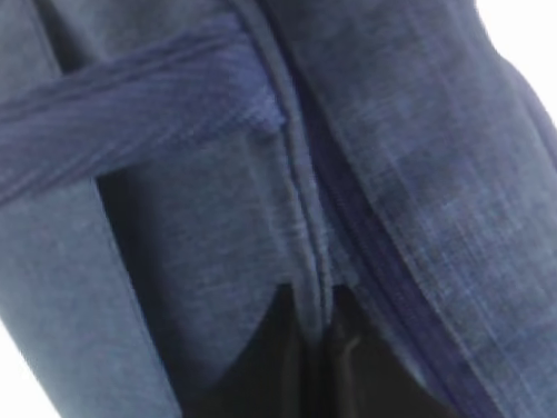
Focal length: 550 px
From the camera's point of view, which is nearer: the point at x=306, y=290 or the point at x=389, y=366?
The point at x=389, y=366 is nearer.

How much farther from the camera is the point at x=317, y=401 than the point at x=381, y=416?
Something like 0.024 m.

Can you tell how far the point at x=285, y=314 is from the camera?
Somewhere near 0.103 m.

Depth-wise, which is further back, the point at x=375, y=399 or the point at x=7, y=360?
My answer is the point at x=7, y=360.

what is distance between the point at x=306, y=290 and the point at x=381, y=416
I get 0.038 m.

